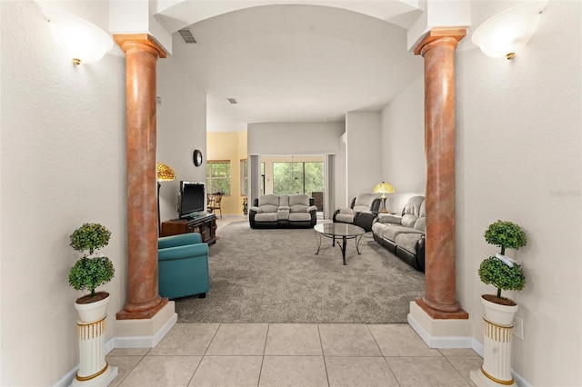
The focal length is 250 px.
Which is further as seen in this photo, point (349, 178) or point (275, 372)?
point (349, 178)

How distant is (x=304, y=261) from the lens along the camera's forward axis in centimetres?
398

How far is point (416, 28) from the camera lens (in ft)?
6.81

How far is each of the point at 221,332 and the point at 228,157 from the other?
875 cm

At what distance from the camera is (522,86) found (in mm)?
1476

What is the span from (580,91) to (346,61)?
365cm

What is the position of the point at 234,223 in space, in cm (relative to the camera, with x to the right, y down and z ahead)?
(-186, 97, 818)

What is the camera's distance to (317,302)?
259 cm

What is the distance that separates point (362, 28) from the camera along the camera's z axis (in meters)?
3.36

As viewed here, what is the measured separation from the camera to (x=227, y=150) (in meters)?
10.2

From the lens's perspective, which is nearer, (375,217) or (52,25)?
(52,25)

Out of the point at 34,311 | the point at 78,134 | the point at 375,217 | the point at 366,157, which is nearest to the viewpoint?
the point at 34,311

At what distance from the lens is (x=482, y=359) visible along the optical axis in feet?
5.77

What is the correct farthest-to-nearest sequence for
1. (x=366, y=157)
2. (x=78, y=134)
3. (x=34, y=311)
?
(x=366, y=157), (x=78, y=134), (x=34, y=311)

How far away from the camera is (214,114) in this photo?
762 centimetres

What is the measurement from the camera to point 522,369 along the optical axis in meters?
1.48

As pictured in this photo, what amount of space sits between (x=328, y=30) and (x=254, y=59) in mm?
1395

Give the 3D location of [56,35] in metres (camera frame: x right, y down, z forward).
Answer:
(-1.37, -0.92, 1.46)

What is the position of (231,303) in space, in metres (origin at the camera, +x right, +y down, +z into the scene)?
(-0.61, 1.13, 2.57)

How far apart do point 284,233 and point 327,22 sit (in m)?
4.56

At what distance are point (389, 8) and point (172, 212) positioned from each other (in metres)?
3.97

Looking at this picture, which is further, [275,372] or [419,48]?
[419,48]

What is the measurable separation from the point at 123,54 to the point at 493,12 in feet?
8.93
